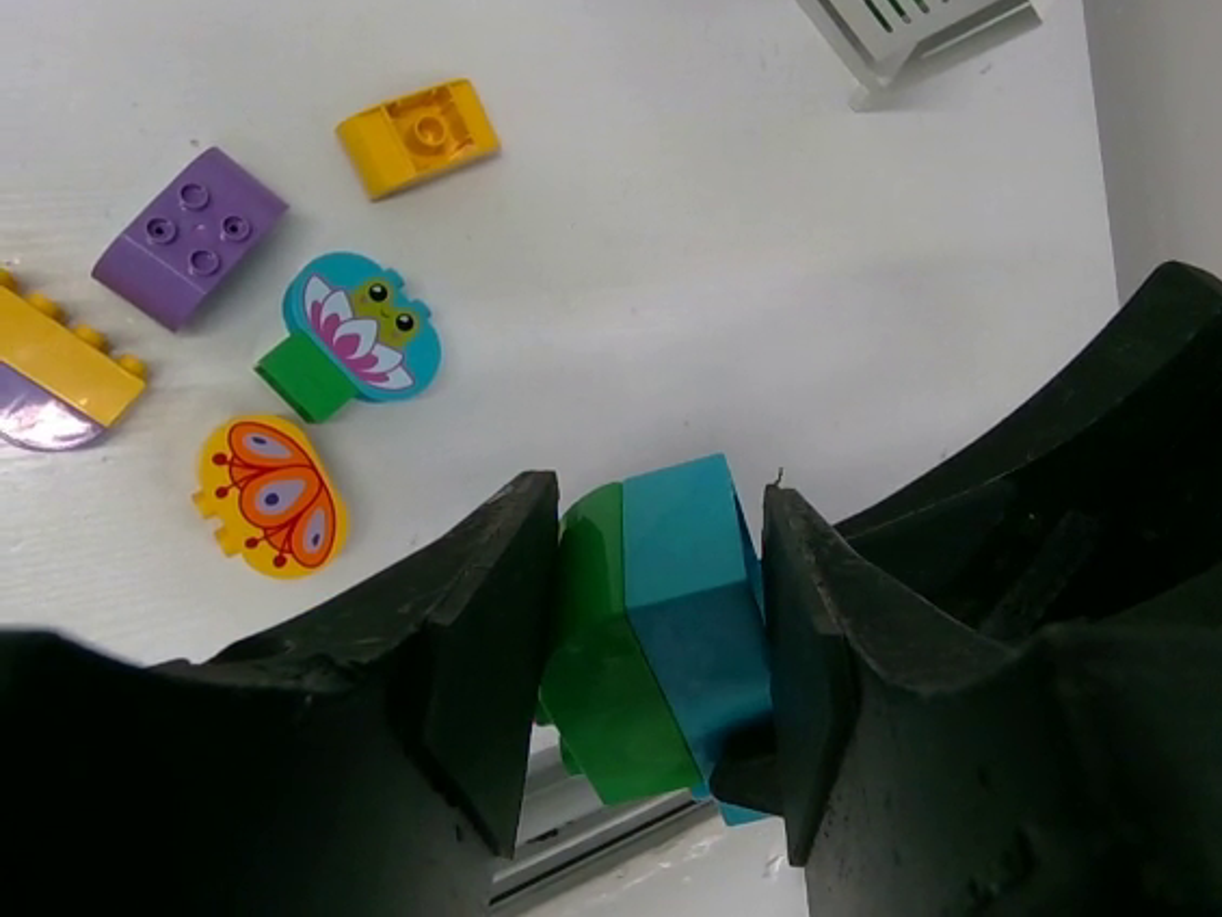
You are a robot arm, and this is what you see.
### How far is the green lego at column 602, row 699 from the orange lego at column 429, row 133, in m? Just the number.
0.292

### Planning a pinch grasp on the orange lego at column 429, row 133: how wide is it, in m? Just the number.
0.035

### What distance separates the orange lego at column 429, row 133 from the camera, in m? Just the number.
0.357

